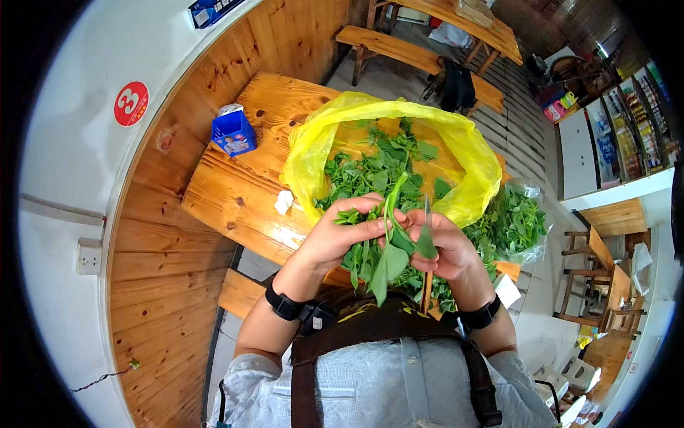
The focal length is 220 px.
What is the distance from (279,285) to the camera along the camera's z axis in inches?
11.10

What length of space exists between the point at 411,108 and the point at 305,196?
0.335m

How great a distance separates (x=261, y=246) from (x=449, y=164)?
24.65 inches

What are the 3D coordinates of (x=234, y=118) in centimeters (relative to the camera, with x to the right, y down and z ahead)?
(-34.8, -27.0, 52.7)

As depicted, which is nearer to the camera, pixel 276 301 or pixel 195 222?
pixel 276 301

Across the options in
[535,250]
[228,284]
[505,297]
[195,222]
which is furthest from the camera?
[228,284]

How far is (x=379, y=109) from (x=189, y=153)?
59.4 cm

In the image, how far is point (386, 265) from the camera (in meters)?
0.233

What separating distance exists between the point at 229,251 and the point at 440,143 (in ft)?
3.762

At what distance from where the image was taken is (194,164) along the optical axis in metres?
0.577

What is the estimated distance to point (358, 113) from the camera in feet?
1.532

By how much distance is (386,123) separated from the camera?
65.6 cm

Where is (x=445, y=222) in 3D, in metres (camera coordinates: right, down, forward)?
(0.127, 0.016, 0.289)

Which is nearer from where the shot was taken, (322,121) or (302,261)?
(302,261)

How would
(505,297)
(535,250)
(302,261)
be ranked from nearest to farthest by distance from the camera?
(302,261), (535,250), (505,297)

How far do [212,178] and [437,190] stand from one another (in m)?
0.703

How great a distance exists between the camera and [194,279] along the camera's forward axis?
777 mm

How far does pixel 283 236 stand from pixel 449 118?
0.537 meters

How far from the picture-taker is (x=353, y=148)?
63.4 centimetres

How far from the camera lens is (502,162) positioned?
1.003m

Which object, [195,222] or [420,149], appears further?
[195,222]

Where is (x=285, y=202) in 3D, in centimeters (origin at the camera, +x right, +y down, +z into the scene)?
(-18.9, -2.5, 57.7)

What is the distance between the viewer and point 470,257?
27.4cm
